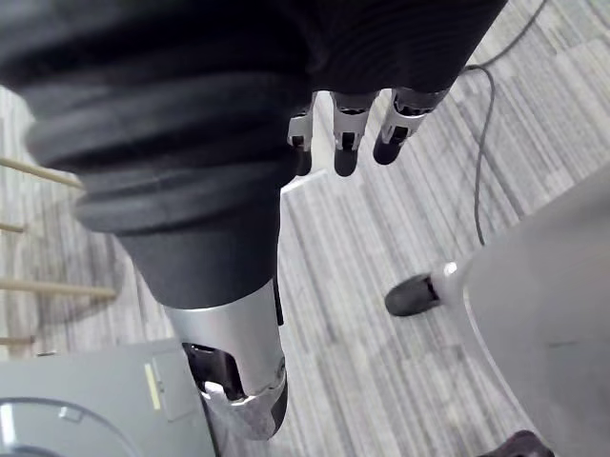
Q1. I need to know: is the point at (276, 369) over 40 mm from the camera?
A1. Yep.

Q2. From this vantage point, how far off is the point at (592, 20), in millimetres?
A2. 592 mm.

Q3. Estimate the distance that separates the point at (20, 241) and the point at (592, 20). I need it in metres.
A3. 1.897 m.

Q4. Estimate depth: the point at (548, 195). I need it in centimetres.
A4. 56.6 cm.

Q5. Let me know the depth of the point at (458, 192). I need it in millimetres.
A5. 627 mm.

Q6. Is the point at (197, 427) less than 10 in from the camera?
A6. Nope.

